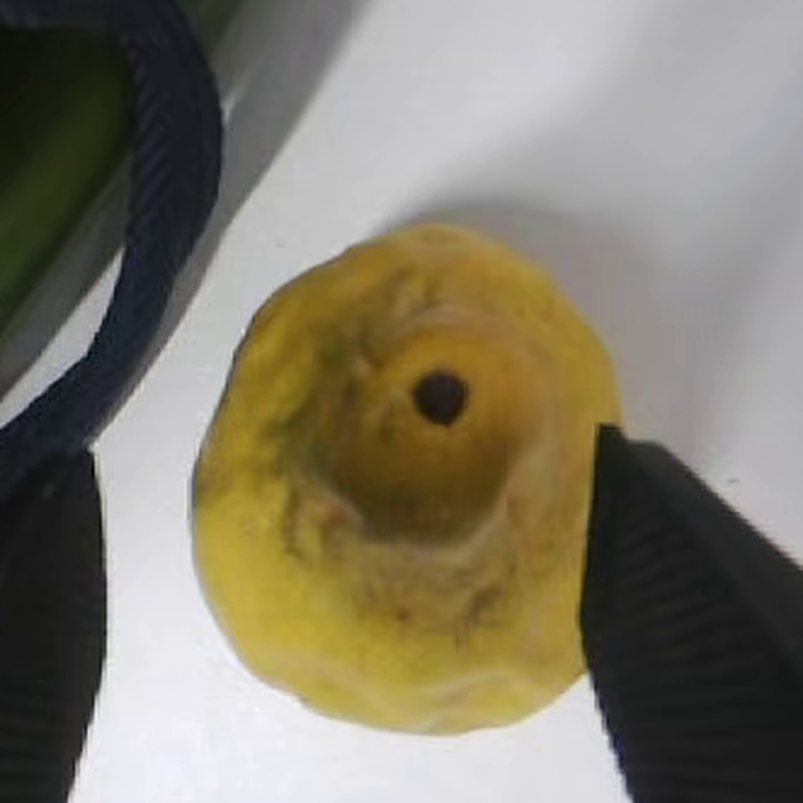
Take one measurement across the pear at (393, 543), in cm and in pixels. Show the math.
Physical span ≈ 7.9 cm
Endpoints: (368, 727), (437, 225)
Apparent span = √((437 − 368)² + (727 − 225)²) = 507 px
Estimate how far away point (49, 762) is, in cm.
10.1
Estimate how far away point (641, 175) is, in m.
0.213
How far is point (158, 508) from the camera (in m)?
0.231
